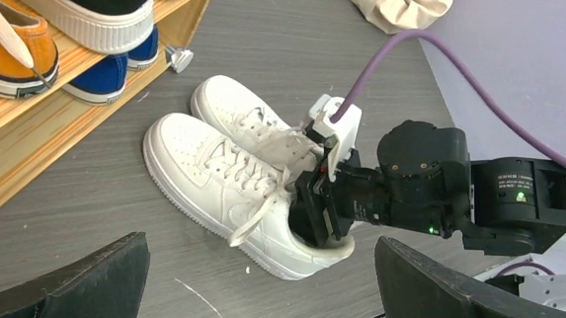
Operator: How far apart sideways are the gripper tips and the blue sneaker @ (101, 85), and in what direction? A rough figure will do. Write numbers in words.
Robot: nineteen centimetres to the left
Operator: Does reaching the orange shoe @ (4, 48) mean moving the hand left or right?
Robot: left
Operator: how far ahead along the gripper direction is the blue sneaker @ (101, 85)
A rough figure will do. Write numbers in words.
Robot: thirty centimetres
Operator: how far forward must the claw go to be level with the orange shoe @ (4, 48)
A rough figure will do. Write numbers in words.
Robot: fifteen centimetres
